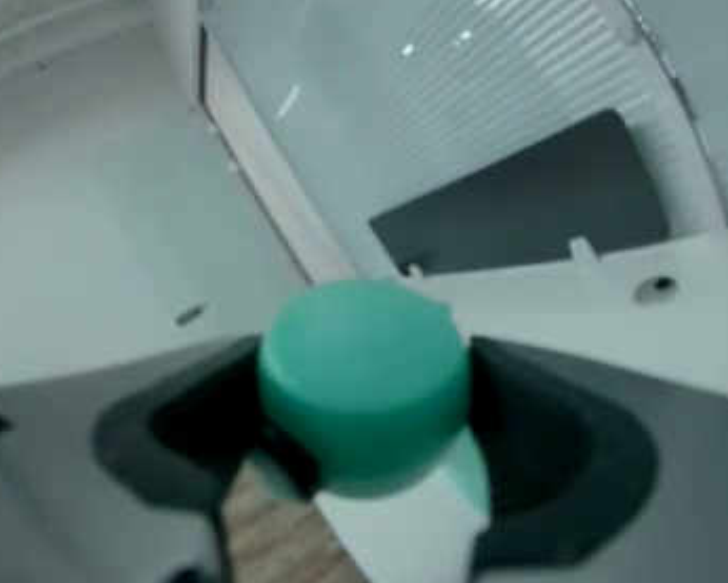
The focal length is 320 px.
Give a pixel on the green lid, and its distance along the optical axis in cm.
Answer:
(362,386), 7.8 cm

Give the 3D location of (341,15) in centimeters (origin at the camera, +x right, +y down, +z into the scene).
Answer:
(-5.6, -67.4, 58.3)

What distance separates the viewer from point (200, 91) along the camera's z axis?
1.787 metres

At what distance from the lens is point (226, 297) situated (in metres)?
2.197

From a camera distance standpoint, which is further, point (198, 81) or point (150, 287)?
point (150, 287)

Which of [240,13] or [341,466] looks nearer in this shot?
[341,466]

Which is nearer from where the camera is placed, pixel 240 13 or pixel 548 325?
pixel 548 325

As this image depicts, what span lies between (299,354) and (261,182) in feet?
7.765

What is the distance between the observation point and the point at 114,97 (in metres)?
1.787

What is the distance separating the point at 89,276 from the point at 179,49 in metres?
1.738

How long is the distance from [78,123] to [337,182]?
2362mm

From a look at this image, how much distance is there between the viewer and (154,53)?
1846mm

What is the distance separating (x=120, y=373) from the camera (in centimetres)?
6.1

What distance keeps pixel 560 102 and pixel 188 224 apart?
228.6 cm

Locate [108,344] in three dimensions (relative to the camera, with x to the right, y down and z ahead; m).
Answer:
(-1.760, 0.481, 1.945)

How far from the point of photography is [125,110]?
1.835m

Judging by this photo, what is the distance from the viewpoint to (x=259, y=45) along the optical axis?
91.5 centimetres

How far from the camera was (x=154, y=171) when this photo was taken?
192.1cm
